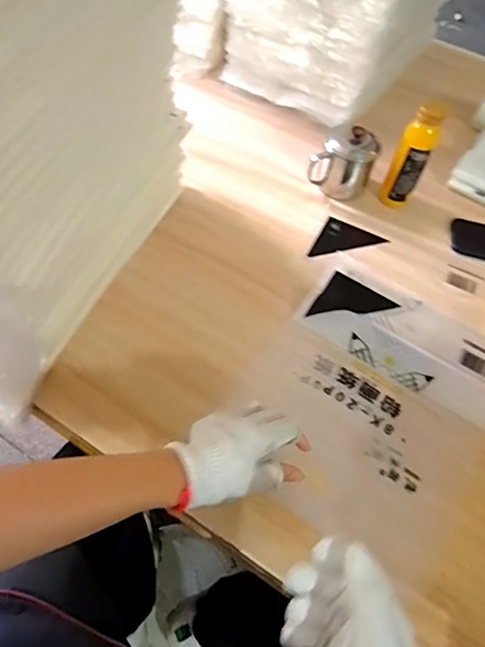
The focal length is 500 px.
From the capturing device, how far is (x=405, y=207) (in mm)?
808

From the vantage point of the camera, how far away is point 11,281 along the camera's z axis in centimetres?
43.7

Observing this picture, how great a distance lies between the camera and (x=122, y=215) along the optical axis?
2.028 feet

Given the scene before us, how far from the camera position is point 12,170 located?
371 mm

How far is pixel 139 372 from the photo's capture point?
614mm

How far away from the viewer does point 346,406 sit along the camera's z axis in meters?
0.621

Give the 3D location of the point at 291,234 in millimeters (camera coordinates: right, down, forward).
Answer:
(74, -139, 757)

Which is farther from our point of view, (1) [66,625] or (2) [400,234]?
(2) [400,234]

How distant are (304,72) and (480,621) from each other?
799 millimetres

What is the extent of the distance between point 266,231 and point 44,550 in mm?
512

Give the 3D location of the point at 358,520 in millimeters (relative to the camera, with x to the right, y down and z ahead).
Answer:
(122, 207, 554)

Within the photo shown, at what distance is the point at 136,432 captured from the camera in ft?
1.926

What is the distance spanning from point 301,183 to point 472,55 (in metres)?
0.569

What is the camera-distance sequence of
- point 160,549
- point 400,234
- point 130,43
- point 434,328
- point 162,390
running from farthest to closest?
point 160,549
point 400,234
point 434,328
point 162,390
point 130,43

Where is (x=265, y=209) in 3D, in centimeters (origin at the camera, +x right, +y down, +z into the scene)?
(3.6, -18.2, 78.1)

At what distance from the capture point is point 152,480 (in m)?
0.429

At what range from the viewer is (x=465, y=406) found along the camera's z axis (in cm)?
62.5

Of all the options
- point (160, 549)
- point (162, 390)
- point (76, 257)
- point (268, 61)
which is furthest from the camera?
point (160, 549)

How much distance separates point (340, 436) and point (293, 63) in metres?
0.632

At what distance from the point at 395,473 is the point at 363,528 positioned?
2.83 inches

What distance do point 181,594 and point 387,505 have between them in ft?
1.941

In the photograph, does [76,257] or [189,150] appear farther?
[189,150]

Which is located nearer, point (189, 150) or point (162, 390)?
point (162, 390)
